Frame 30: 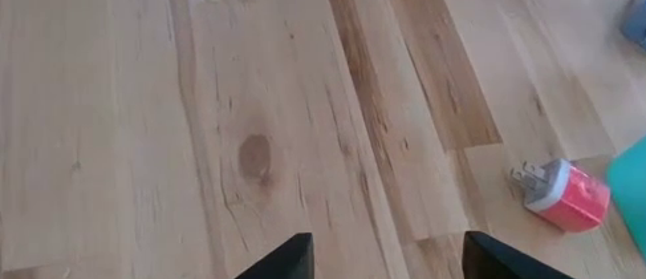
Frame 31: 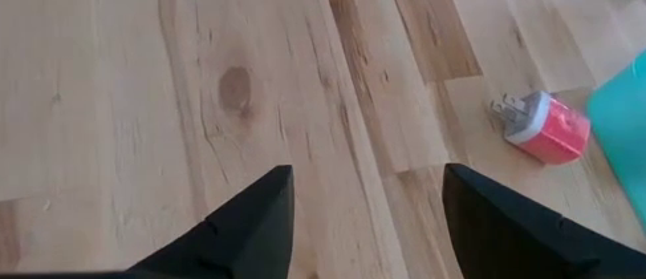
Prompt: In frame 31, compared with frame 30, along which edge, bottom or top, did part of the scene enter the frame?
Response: bottom

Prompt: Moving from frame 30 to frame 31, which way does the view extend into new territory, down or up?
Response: down

